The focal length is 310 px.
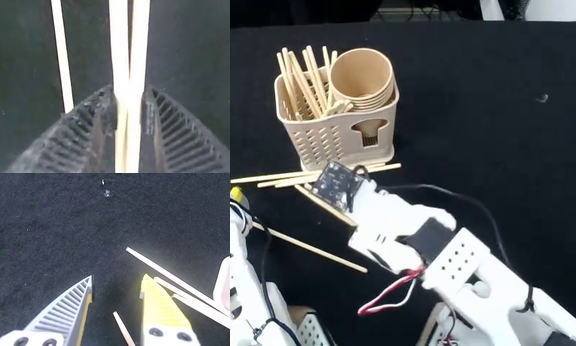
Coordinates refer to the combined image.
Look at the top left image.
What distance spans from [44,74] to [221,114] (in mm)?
120

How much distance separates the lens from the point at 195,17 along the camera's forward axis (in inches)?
7.90

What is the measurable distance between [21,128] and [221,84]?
5.25 inches

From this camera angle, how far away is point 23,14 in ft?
0.66

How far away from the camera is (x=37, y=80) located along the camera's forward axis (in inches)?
8.02

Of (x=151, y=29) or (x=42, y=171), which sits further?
(x=151, y=29)

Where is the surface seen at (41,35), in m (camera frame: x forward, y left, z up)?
(0.202, 0.047, 0.033)

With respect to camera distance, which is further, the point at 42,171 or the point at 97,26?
the point at 97,26

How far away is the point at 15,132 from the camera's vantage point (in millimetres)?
206

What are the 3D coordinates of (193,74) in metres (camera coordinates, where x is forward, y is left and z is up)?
(0.203, -0.052, 0.007)

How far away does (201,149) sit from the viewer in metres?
0.09

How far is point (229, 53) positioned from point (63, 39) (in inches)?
4.39

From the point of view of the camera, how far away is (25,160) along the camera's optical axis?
92 mm

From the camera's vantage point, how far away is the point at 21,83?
20.4 centimetres

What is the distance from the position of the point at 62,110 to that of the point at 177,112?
11.1 centimetres

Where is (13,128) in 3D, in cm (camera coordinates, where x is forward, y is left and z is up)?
(20.6, 6.4, -2.6)

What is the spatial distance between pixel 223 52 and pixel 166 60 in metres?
0.04

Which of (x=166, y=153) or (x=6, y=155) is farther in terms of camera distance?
(x=6, y=155)

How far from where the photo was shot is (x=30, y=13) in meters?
0.20

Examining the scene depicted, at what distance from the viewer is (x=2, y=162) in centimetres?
20.7
